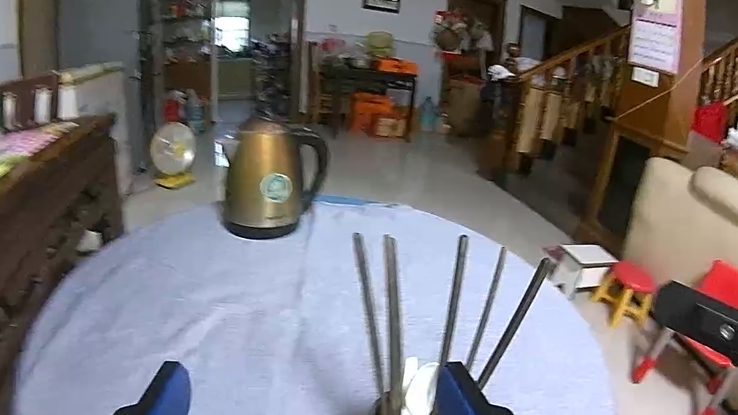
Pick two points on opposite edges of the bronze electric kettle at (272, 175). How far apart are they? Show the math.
Physical span ~ 22.9 cm
Edge pixels: (247, 238), (292, 126)
Span in pixels = sqrt((292 - 247)**2 + (238 - 126)**2) = 121 px
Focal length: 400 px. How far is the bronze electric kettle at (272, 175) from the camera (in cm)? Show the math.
Distance = focal length * physical span / span in pixels = 400 * 22.9 / 121 = 75.7 cm
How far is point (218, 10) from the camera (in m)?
4.150
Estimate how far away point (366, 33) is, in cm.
428.4
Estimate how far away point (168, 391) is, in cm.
10.1
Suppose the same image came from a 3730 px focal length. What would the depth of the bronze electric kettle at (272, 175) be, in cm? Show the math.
Distance = focal length * physical span / span in pixels = 3730 * 22.9 / 121 = 705.9 cm
